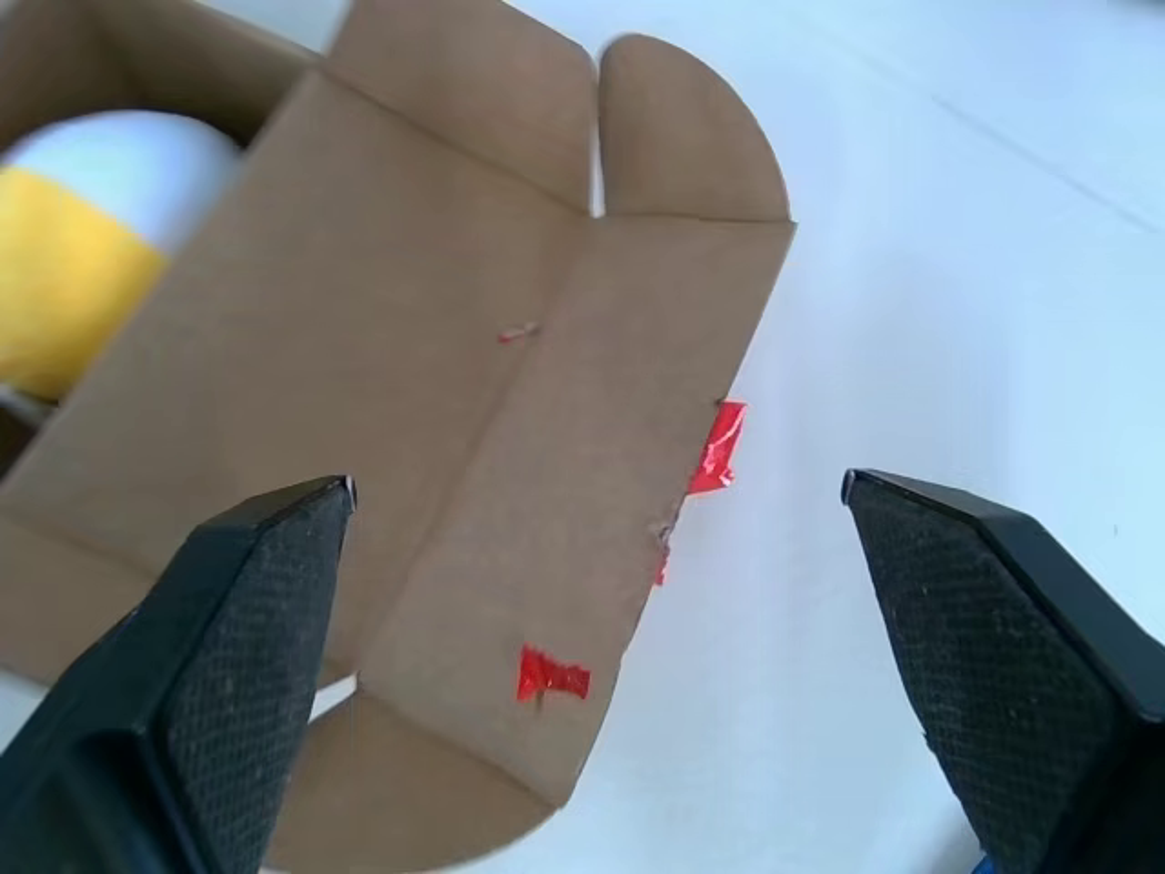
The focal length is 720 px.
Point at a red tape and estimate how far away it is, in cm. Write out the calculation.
Location: (539, 674)
Opposite edges: (519, 672), (588, 672)
Size in the image = 588 − 519 = 69 px
Actual size ≈ 1.7 cm
Depth = focal length × actual size ÷ size in the image = 720 × 1.7 ÷ 69 = 17.7 cm
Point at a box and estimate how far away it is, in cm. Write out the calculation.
Location: (499, 541)
Opposite edges: (40, 436), (705, 436)
Size in the image = 705 − 40 = 665 px
Actual size ≈ 15.8 cm
Depth = focal length × actual size ÷ size in the image = 720 × 15.8 ÷ 665 = 17.1 cm
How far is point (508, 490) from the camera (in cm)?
19.7
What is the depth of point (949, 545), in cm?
7.6
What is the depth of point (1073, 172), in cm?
28.3
